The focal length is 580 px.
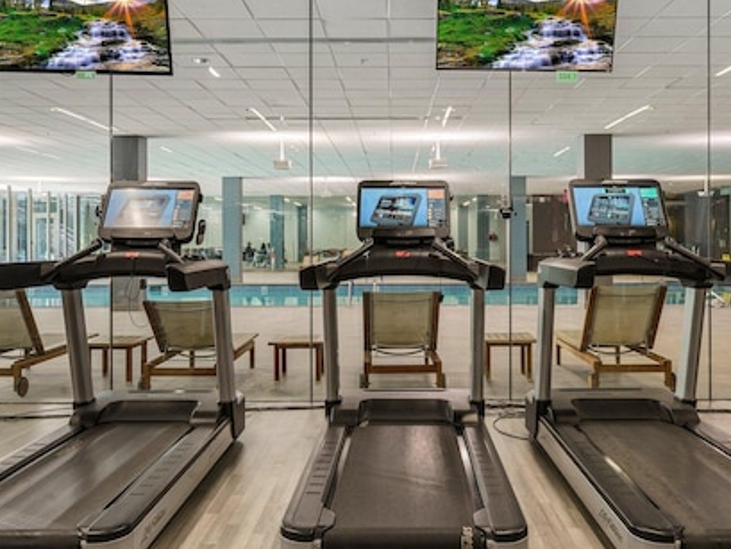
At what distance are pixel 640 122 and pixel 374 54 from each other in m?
5.23

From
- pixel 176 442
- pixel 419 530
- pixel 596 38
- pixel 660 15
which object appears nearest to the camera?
pixel 419 530

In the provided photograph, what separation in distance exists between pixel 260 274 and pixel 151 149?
7.24m

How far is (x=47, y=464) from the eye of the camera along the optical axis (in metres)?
2.90

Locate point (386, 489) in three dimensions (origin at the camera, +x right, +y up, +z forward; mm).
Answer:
(95, -928, 2548)

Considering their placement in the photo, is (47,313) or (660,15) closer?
(660,15)

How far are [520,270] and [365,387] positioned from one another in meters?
4.04

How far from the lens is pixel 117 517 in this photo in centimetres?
226

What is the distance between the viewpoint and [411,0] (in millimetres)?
4952

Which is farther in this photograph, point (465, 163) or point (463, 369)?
point (465, 163)

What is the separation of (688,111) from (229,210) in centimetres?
1070

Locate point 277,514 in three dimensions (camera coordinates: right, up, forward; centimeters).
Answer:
(-41, -113, 279)

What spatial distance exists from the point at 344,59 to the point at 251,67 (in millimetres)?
1112

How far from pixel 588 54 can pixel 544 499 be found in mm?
2936

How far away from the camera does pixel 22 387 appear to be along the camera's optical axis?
4.60 m

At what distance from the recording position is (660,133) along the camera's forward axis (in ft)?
31.5

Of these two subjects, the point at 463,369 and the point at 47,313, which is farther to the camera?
the point at 47,313

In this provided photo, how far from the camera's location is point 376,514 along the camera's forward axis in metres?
2.31

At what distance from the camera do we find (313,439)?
12.6 ft

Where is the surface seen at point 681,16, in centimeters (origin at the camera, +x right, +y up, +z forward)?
(296, 241, 524)

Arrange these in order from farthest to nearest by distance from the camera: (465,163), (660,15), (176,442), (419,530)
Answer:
(465,163), (660,15), (176,442), (419,530)

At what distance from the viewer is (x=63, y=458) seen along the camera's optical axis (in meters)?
2.97

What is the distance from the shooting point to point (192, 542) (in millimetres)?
2521
